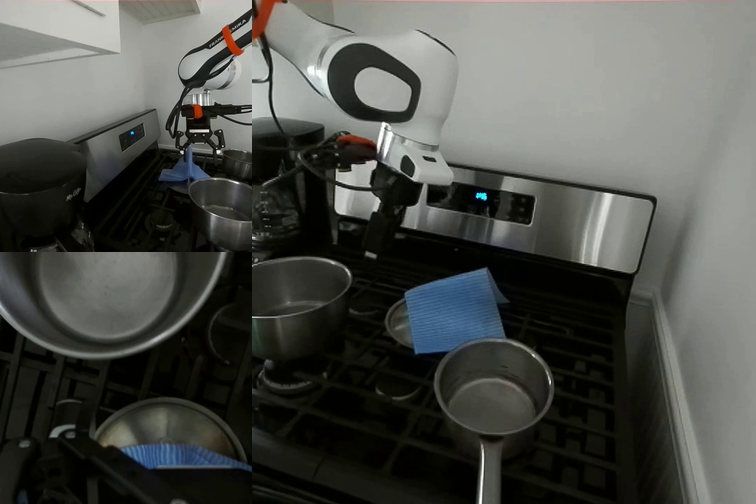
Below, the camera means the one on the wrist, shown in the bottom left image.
**Question:** How far does the silver lid seen at (167, 423) lie from the point of view of this shot?
**Answer:** 11.1 inches.

**Question:** How far back from the lens is the point at (45, 425)?
**Answer:** 11.7 inches.

**Question:** Give me the depth of the point at (7, 361).
**Answer:** 11.7 inches.

**Question:** 7 inches — is the point at (227, 393) closer than that to the camera? Reply YES or NO.
**Answer:** NO.

**Question:** How far off is the point at (222, 367) from whoever took this picture?
**Answer:** 12.1 inches.

**Question:** what depth is the point at (250, 367) at
**Answer:** 12.2 inches.

**Question:** please estimate depth for the point at (53, 311)
**Answer:** 11.1 inches.

